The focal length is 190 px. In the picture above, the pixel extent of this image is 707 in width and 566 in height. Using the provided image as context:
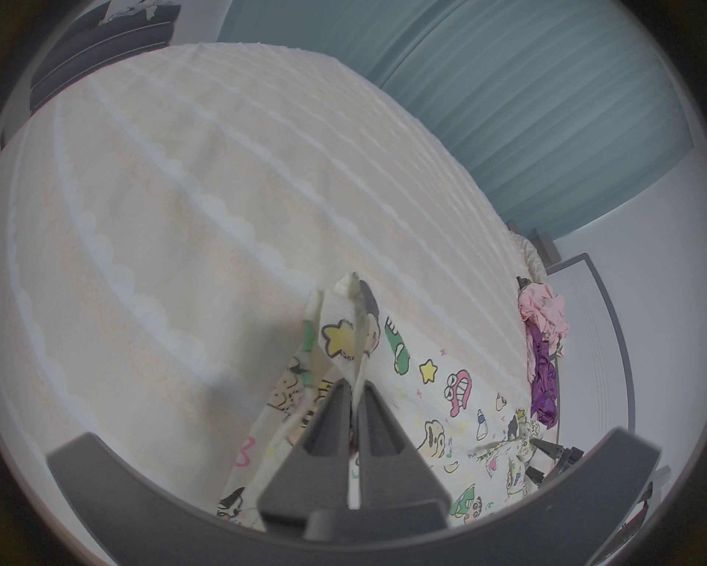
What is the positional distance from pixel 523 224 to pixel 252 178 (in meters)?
1.834

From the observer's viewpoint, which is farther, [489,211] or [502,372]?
[489,211]

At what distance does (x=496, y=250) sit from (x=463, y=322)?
0.437m

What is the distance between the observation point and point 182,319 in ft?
0.275

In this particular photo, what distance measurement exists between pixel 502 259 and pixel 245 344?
2.311ft

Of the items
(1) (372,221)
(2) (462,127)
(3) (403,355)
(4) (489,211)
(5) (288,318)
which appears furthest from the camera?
(2) (462,127)

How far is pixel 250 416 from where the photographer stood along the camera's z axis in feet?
0.276

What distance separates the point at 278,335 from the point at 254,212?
93 millimetres

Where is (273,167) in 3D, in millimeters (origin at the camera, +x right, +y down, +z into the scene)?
(-74, -108, 156)

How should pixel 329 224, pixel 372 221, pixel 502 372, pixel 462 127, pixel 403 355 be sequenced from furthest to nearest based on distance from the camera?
pixel 462 127 > pixel 502 372 > pixel 372 221 > pixel 329 224 > pixel 403 355

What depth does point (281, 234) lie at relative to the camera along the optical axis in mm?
138

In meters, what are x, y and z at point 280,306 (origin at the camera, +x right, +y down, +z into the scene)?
(-0.046, 0.016, 0.119)

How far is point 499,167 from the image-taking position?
952 millimetres

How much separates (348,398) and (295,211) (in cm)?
14.2

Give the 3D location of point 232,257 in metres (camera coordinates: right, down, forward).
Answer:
(-0.078, -0.016, 0.112)

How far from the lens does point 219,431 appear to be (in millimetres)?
72

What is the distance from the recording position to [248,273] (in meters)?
0.115

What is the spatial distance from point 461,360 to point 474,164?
1379 millimetres

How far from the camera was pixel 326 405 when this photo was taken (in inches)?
2.64

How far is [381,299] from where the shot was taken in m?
0.169

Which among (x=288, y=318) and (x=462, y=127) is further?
(x=462, y=127)

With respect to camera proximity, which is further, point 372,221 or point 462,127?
point 462,127

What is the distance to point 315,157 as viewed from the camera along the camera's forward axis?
7.61 inches
